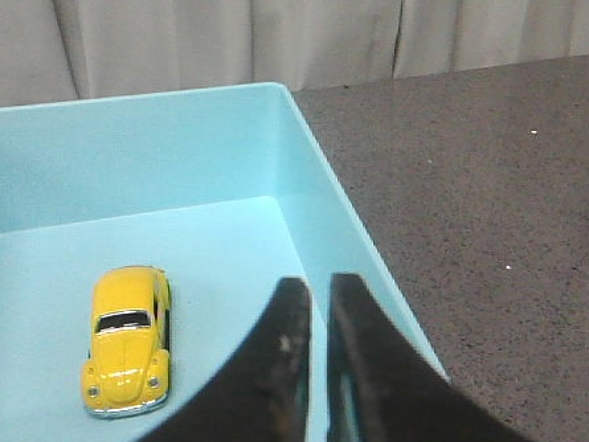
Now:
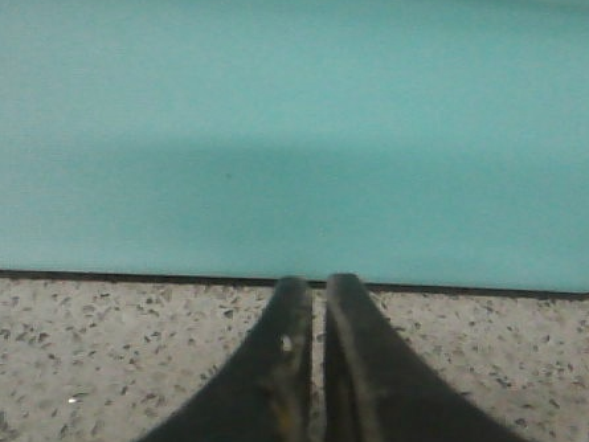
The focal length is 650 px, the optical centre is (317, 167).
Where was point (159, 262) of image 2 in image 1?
out of view
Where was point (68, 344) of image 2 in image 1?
out of view
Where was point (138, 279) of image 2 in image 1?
out of view
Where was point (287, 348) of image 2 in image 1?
on the gripper
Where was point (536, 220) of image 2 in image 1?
out of view
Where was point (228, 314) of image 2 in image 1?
out of view
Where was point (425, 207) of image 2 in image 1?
out of view
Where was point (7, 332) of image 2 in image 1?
out of view
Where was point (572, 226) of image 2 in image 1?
out of view
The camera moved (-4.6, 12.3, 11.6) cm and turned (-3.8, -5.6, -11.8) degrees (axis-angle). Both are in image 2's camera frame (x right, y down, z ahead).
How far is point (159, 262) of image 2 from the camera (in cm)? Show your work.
In image 1: out of view, so can't triangulate
Estimated depth ~ 16.5 cm
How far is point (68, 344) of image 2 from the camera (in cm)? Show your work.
In image 1: out of view, so can't triangulate
Estimated depth ~ 15.6 cm
